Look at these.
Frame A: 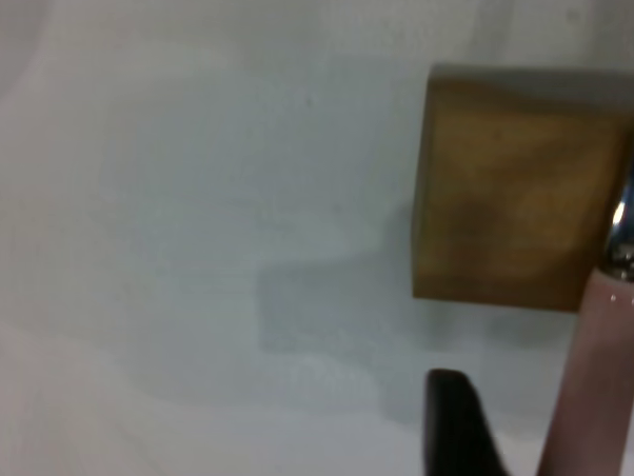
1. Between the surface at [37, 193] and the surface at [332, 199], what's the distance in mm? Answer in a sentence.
The surface at [332, 199] lies at a distance from the surface at [37, 193] of about 77 millimeters.
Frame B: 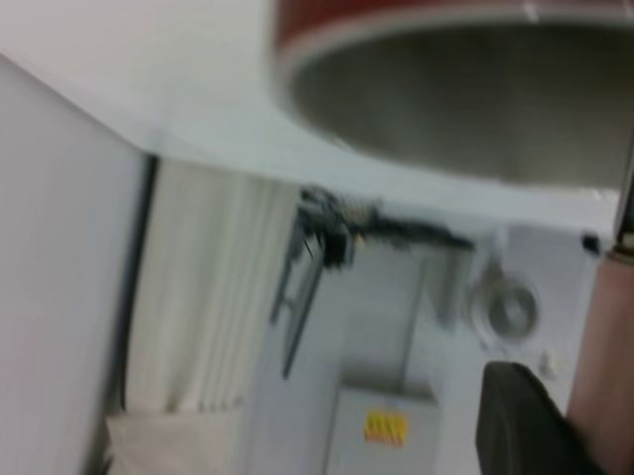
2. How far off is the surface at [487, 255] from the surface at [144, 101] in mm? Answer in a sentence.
A straight line from the surface at [144, 101] to the surface at [487, 255] would be 2376 millimeters long.
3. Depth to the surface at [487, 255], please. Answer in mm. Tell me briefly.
The scene depth at the surface at [487, 255] is 2655 millimeters.
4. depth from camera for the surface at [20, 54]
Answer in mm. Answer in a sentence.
Along the camera's viewing axis, the surface at [20, 54] is 395 millimeters out.
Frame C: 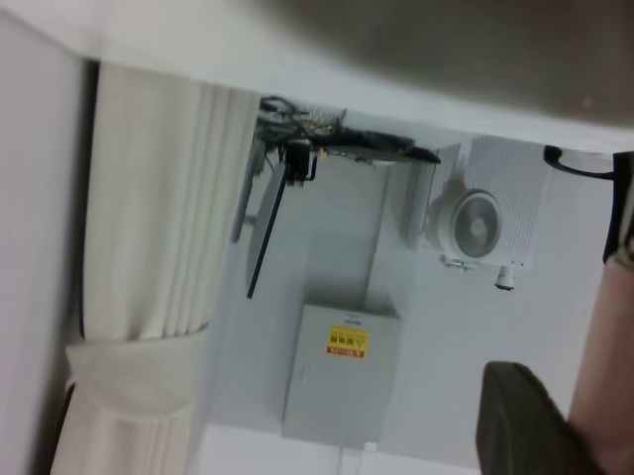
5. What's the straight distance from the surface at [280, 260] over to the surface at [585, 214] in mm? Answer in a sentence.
The distance from the surface at [280, 260] to the surface at [585, 214] is 1496 millimeters.
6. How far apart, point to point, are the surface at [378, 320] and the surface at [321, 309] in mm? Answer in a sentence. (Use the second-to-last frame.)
The vector from the surface at [378, 320] to the surface at [321, 309] has a length of 290 millimeters.
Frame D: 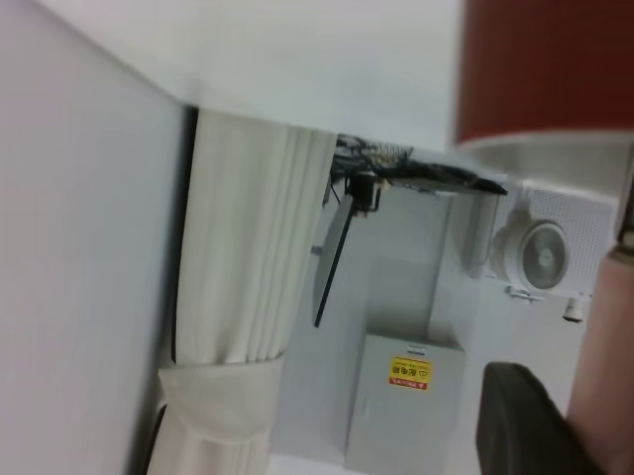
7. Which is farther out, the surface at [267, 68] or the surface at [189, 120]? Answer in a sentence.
Between the surface at [267, 68] and the surface at [189, 120], the object deeper in the scene is the surface at [189, 120].
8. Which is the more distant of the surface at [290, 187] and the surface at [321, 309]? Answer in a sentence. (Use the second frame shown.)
Of the pair the surface at [290, 187] and the surface at [321, 309], the one farther out is the surface at [321, 309].
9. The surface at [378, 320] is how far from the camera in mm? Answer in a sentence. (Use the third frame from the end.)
The range from the camera to the surface at [378, 320] is 2992 millimeters.
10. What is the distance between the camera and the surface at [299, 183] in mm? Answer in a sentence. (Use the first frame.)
The distance between the lens and the surface at [299, 183] is 156 millimeters.
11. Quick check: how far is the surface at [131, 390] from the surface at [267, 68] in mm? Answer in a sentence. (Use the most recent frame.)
The direct distance between the surface at [131, 390] and the surface at [267, 68] works out to 425 millimeters.
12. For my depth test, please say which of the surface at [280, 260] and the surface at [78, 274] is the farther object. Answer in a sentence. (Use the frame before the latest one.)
Ranking the surface at [280, 260] and the surface at [78, 274] by depth, the farther comes out as the surface at [280, 260].
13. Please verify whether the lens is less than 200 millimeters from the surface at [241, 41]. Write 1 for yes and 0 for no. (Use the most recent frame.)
0
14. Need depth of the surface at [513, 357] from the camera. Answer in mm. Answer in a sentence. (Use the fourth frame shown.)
From the look of it, the surface at [513, 357] is 2991 millimeters from the camera.
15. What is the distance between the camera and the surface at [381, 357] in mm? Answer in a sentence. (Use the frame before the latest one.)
Looking through the camera, the surface at [381, 357] is about 3073 millimeters away.
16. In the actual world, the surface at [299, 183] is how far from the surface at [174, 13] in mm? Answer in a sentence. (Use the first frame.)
The distance separating the surface at [299, 183] and the surface at [174, 13] is roughly 48 millimeters.
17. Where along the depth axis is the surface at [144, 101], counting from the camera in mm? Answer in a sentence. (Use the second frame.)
The camera is separated from the surface at [144, 101] by 461 millimeters.
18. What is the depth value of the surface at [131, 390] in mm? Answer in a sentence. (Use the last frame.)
From the look of it, the surface at [131, 390] is 691 millimeters from the camera.
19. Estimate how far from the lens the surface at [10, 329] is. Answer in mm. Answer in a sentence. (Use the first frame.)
The surface at [10, 329] has a depth from the camera of 185 millimeters.
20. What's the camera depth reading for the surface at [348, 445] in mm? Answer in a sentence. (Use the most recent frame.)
The camera is separated from the surface at [348, 445] by 3115 millimeters.
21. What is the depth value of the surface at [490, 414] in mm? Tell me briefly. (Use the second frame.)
The surface at [490, 414] sits 115 millimeters from the camera.
